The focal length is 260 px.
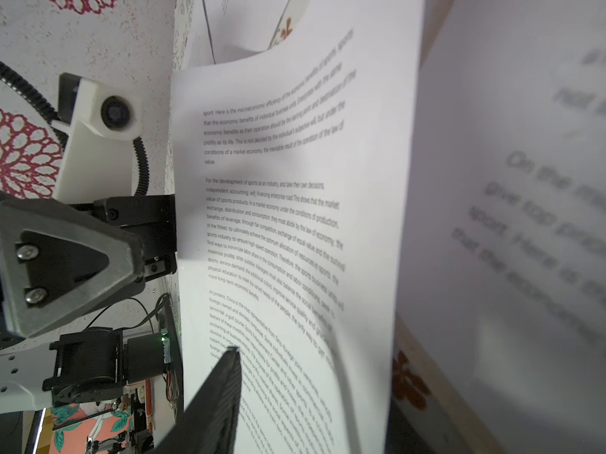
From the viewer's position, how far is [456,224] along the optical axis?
0.07 m

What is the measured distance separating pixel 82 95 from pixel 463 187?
0.20 metres

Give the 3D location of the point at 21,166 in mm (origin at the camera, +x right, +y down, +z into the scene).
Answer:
(-541, -109, 462)

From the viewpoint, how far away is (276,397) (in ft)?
0.47

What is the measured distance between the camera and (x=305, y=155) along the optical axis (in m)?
0.11

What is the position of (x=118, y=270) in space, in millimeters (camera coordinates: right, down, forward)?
(-84, 18, 113)

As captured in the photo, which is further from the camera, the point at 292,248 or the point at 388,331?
the point at 292,248

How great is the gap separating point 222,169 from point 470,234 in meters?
0.15

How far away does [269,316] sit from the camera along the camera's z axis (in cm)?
14.3

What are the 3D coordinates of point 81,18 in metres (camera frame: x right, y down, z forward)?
(-0.394, -0.348, 0.427)

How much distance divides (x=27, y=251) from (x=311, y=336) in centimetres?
14.4

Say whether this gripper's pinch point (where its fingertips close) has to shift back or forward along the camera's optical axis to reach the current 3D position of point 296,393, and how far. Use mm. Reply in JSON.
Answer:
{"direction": "forward", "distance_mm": 32}

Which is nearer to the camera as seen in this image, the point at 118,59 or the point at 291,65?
the point at 291,65

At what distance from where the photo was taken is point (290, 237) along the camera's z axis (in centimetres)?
12.2

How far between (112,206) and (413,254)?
0.602 ft

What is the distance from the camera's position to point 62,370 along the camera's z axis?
31.6 cm

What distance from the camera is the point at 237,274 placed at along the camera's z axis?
16.6 centimetres

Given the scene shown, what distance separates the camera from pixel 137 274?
0.372ft

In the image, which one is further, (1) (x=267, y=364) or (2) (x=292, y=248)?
(1) (x=267, y=364)

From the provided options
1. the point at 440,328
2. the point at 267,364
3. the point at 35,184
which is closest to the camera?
the point at 440,328

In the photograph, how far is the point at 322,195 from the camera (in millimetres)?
101

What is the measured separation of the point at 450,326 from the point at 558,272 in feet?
0.09

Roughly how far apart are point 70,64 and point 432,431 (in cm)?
68.0

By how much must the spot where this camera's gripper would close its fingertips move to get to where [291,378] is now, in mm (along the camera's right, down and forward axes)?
(-1, 24, 35)

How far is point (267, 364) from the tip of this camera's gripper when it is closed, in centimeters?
6.0

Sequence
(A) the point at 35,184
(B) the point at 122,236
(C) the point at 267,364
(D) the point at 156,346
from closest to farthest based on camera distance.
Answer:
(B) the point at 122,236 → (C) the point at 267,364 → (D) the point at 156,346 → (A) the point at 35,184

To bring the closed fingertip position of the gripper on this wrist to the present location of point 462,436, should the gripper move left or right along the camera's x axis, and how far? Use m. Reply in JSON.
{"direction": "right", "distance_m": 0.046}
